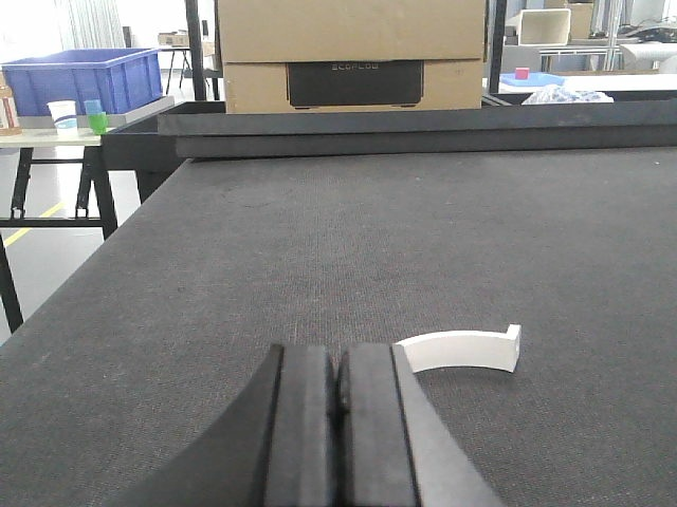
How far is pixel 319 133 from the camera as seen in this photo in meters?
0.936

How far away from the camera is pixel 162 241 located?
607 mm

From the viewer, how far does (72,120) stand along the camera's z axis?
4.603 ft

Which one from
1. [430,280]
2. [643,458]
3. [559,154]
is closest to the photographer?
[643,458]

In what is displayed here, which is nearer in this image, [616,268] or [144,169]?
[616,268]

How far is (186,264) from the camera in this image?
54.3 centimetres

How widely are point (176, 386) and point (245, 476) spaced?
0.312 m

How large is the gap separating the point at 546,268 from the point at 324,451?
0.485 m

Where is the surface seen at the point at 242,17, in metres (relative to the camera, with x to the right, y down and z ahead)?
(-0.144, -0.363, 0.894)

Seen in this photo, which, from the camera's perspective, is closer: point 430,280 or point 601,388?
point 601,388

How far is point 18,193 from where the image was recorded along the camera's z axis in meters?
1.517

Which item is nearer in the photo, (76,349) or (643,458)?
(643,458)

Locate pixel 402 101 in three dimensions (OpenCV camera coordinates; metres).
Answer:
(0.135, -0.231, 0.943)

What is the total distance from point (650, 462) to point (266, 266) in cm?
35.2

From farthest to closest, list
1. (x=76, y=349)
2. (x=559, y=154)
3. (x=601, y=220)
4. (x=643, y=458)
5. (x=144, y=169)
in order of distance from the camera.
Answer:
(x=144, y=169) → (x=559, y=154) → (x=601, y=220) → (x=76, y=349) → (x=643, y=458)

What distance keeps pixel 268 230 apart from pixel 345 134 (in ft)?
1.223

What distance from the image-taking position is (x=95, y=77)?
1.448 meters

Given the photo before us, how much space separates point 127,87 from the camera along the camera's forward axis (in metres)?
1.555

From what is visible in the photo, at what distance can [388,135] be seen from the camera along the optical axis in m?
0.942

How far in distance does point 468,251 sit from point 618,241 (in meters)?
0.168

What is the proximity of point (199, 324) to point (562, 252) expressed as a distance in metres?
0.369

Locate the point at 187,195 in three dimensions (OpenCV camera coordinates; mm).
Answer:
(-204, -50, 765)

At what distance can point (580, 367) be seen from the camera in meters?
0.367
